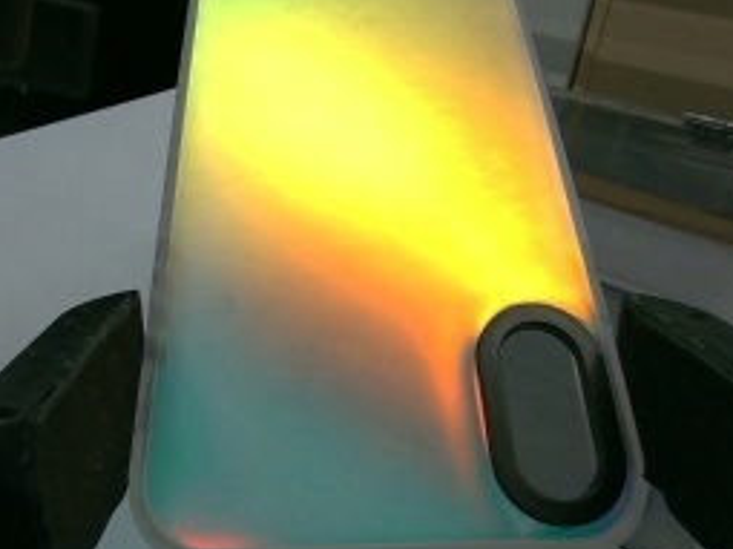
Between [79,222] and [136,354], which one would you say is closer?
[136,354]

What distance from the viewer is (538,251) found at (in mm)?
101

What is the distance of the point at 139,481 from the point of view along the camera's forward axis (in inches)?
3.25

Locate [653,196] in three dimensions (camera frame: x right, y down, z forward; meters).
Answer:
(0.146, -0.039, 0.331)

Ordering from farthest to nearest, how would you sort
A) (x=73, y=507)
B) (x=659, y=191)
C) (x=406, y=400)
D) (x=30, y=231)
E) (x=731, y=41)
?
1. (x=731, y=41)
2. (x=30, y=231)
3. (x=659, y=191)
4. (x=406, y=400)
5. (x=73, y=507)

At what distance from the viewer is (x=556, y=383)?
9.2 centimetres

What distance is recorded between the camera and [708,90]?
4.263 ft

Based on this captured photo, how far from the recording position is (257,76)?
0.12 metres

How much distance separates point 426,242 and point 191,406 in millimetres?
44

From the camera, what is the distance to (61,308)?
305 mm

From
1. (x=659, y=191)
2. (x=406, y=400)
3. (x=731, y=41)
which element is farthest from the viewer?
(x=731, y=41)

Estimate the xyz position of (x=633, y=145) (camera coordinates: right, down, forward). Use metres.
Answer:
(0.134, -0.065, 0.326)

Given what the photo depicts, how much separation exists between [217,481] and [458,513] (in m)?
0.03

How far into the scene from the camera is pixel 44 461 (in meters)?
0.06

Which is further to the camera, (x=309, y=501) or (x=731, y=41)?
(x=731, y=41)

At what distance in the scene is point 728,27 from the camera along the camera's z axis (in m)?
1.23

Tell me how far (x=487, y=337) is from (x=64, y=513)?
60 mm

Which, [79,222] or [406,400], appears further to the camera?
[79,222]

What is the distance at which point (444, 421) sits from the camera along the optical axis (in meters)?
0.09

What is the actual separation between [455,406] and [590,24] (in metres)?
1.46

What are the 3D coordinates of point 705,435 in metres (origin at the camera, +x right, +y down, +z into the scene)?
(0.042, 0.020, 0.079)

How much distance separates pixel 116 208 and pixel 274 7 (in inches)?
11.73

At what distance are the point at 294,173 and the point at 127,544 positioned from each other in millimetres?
165
